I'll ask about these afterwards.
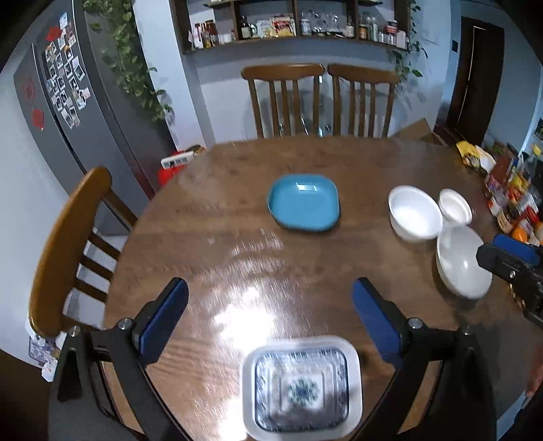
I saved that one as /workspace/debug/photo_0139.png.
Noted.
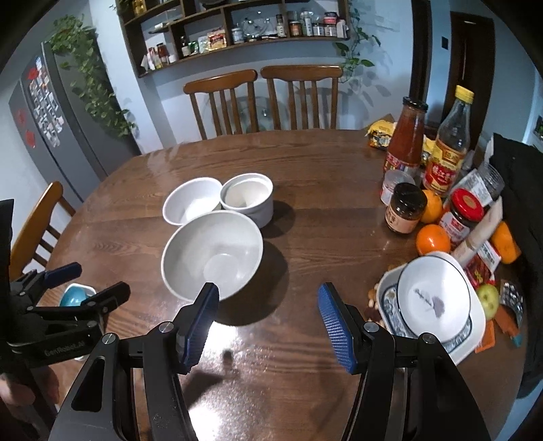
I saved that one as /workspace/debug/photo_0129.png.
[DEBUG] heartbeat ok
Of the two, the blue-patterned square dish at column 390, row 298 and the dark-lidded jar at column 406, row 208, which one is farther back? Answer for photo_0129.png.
The dark-lidded jar
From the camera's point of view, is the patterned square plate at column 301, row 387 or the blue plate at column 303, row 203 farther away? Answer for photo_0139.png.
The blue plate
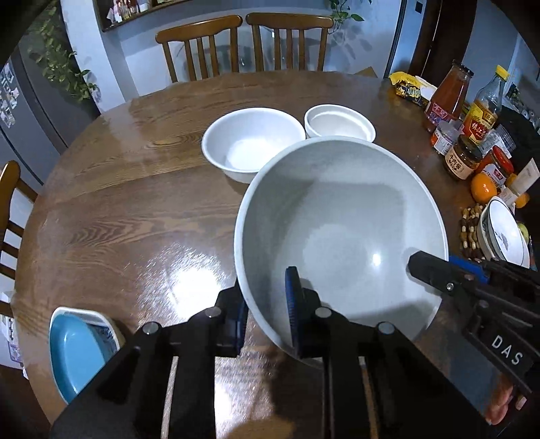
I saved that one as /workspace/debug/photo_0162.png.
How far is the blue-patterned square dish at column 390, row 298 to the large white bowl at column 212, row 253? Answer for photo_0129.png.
About 256 mm
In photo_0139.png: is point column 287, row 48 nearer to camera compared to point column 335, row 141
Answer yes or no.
No
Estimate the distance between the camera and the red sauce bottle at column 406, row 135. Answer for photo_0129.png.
About 281 mm
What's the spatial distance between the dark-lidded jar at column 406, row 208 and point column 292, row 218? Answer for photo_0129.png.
About 186 mm
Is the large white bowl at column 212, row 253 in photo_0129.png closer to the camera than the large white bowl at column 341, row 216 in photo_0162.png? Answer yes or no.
No
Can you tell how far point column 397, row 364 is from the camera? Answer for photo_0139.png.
About 54 mm
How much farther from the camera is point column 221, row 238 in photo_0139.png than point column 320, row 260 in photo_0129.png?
75 mm
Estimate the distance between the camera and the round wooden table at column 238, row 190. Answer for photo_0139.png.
About 448 mm
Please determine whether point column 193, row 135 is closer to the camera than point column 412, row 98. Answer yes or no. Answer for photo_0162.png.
Yes
